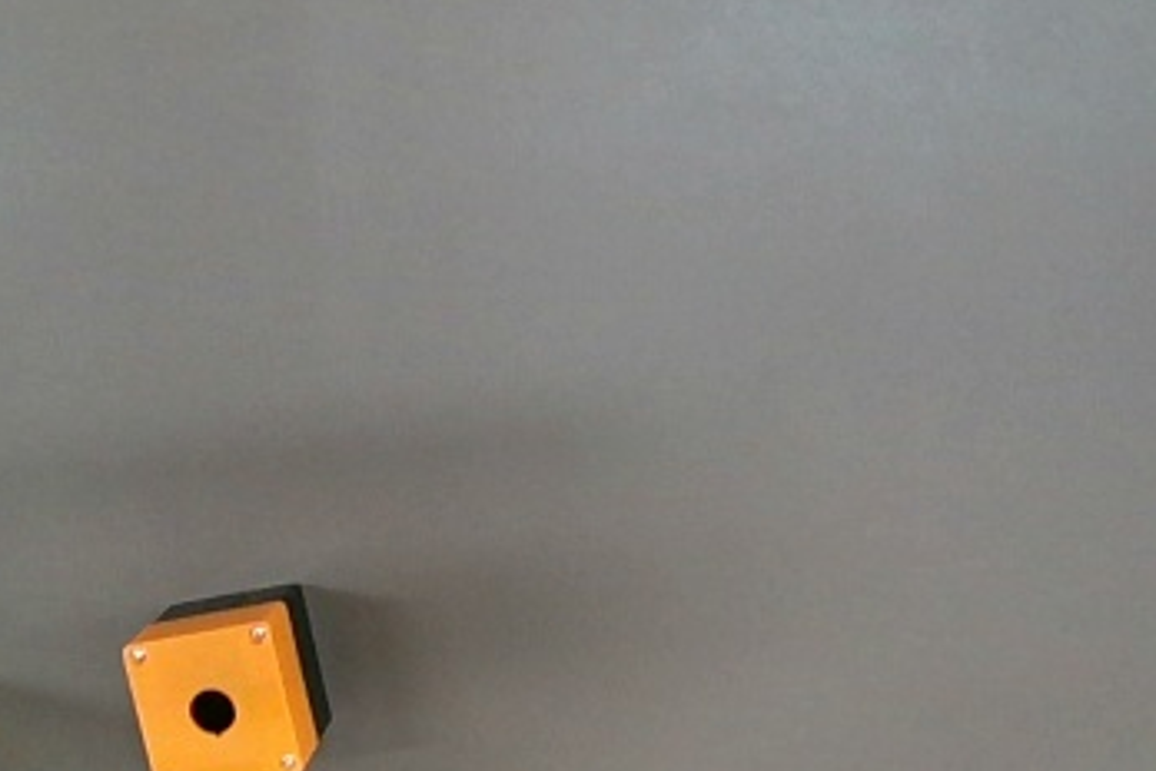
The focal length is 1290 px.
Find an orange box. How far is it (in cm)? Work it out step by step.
Location: (227, 689)
Opposite edges: (138, 713), (320, 673)
Size in pixels = √((320 − 138)² + (713 − 673)²) = 186 px
True size ≈ 8.6 cm
Depth = focal length × true size / size in pixels = 1290 × 8.6 / 186 = 59.6 cm
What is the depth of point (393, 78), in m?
0.62
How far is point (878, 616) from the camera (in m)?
0.65
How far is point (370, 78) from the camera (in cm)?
62.1
